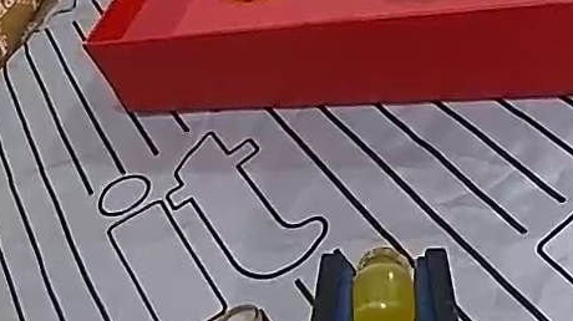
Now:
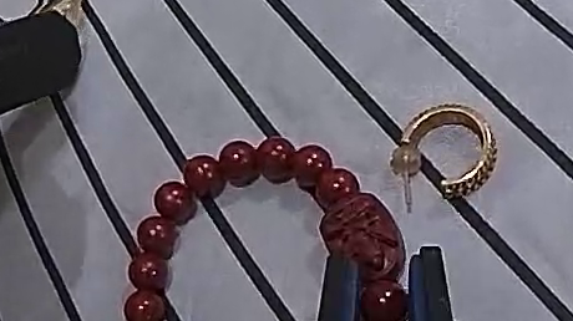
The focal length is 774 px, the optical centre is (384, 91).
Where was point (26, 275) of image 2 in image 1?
out of view
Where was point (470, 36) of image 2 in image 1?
out of view
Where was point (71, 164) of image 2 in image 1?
out of view
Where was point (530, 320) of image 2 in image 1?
out of view
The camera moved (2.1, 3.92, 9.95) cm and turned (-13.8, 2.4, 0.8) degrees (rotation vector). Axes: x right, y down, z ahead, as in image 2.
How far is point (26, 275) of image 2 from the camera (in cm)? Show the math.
Same point in image 1: out of view, so can't triangulate
Depth: about 15.1 cm
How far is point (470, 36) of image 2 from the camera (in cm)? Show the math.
Same point in image 1: out of view, so can't triangulate
Depth: about 15.2 cm
